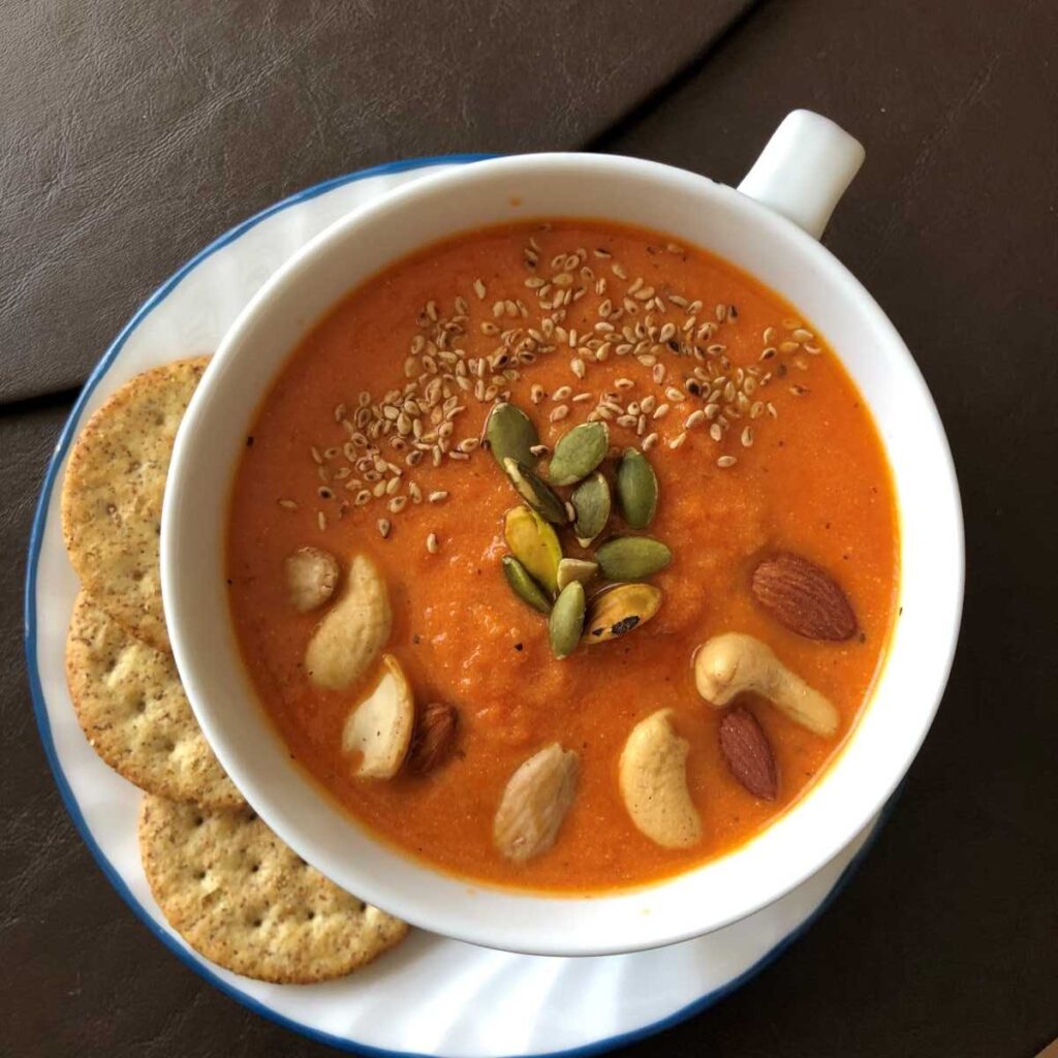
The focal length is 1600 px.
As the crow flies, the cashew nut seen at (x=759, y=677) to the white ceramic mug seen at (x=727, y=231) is 0.069 meters.
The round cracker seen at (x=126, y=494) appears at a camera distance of 0.275 meters.
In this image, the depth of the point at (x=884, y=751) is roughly 0.252 meters.
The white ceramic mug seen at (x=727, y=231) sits 0.246 meters from the camera.
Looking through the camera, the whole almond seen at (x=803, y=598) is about 0.252 meters away.
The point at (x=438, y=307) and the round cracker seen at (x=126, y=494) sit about 0.065 meters from each other.
